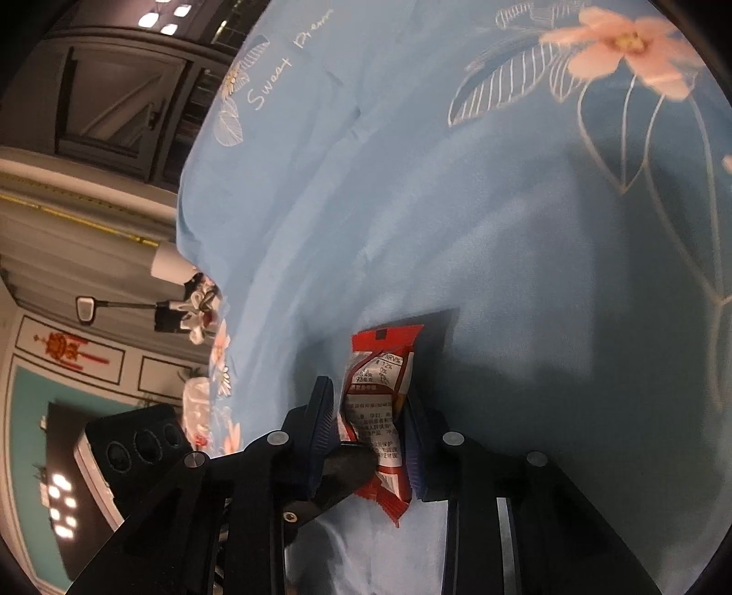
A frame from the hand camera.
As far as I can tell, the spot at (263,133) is 31.3 centimetres from the camera.
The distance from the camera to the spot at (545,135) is 8.7 centimetres.
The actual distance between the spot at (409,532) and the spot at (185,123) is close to 125.1 centimetres.
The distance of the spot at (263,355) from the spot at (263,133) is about 29.5 centimetres.
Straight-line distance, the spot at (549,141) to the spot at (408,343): 11.0 centimetres.
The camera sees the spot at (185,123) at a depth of 73.2 centimetres.
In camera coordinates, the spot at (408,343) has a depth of 11.3 centimetres.
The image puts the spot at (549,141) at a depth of 8.5 centimetres.
